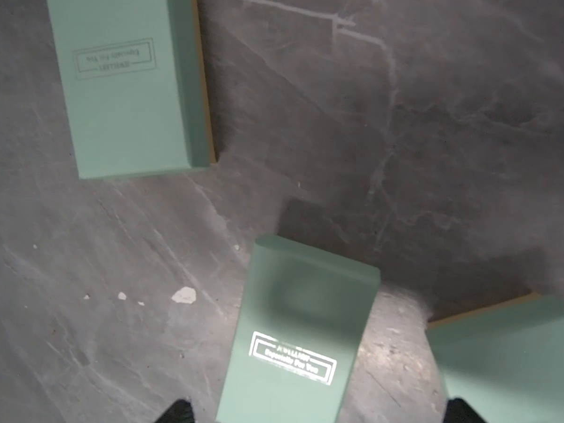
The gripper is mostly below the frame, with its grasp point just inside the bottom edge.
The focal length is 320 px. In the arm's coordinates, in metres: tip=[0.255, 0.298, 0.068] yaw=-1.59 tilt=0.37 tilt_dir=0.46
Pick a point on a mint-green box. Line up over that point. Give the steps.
Mint-green box: pixel (310, 291)
Spot straight below the gripper: (324, 362)
Offset right in the picture ~ -0.006 m
Offset up in the picture ~ 0.027 m
Picture right, in the arm's axes = (cos(yaw), sin(yaw)) = (cos(-1.59), sin(-1.59)) = (-0.019, -1.000)
Picture up, in the arm's axes = (-sin(yaw), cos(yaw)) = (1.000, -0.019)
Move = offset right * picture right + offset up * picture up = -0.006 * (-0.019, -1.000) + 0.027 * (1.000, -0.019) = (0.027, 0.005) m
New position = tip + move = (0.255, 0.298) + (0.027, 0.005) = (0.282, 0.303) m
Distance to move = sqrt(0.027**2 + 0.005**2) = 0.027 m
Lined up before moving (within 0.02 m)? 0.027 >= 0.02, so no
